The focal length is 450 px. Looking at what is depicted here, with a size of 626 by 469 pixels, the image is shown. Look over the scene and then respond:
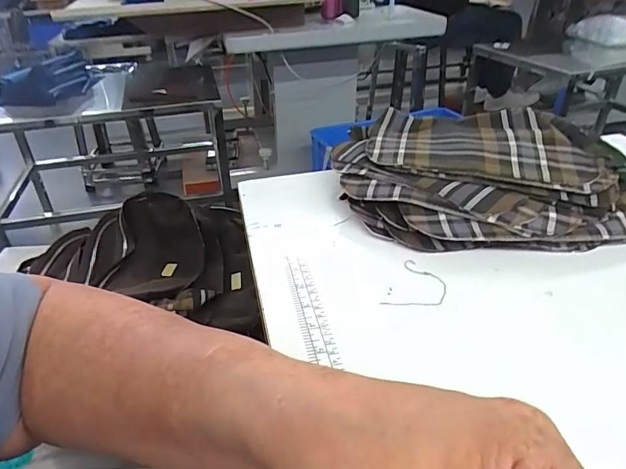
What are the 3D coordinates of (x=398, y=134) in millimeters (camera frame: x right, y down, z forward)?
(99, -117, 545)

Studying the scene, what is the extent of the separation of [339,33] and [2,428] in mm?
1626

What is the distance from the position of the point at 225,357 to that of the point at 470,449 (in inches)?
3.55

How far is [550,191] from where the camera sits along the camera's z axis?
454 mm

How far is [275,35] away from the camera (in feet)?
5.06

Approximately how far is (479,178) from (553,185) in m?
0.07

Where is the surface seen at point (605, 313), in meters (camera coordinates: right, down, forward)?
(0.229, 0.062, 0.381)

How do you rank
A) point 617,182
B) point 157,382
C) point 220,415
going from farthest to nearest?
point 617,182
point 157,382
point 220,415

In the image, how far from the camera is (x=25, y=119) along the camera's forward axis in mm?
1340

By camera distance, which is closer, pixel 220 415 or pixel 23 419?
pixel 220 415

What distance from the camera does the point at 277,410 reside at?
0.475 ft

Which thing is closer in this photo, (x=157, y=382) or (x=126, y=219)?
(x=157, y=382)

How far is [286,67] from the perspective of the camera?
1719 mm

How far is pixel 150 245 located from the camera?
0.71 meters

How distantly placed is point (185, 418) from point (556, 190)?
413mm

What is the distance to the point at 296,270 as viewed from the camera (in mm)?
420

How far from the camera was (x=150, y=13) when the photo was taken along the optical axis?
1.46 m

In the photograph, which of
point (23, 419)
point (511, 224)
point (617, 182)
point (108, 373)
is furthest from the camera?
point (617, 182)

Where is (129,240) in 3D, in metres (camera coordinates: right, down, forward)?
(-0.280, 0.008, 0.670)

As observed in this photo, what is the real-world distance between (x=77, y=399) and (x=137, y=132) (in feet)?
6.72

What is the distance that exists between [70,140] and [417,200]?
2027mm

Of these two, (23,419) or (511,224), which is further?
(511,224)

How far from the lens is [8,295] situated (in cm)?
24.8
